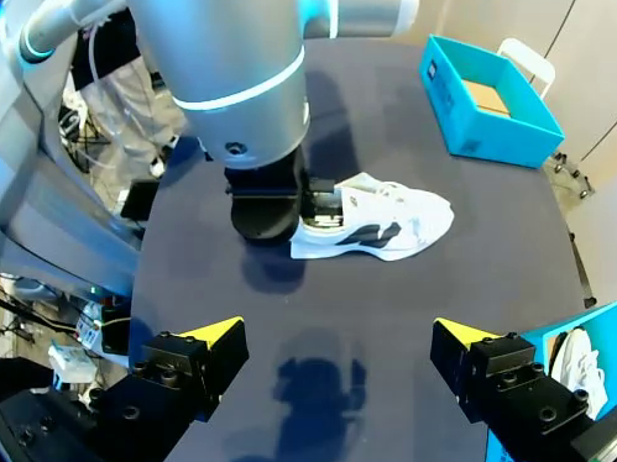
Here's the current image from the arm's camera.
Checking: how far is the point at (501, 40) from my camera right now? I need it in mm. 1119mm.
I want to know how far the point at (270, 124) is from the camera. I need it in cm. 16.6cm.
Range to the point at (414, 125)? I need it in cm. 54.5cm.
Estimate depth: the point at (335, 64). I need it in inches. 26.2in.
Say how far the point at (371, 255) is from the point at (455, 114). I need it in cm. 36.6cm.
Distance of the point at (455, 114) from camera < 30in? Yes.
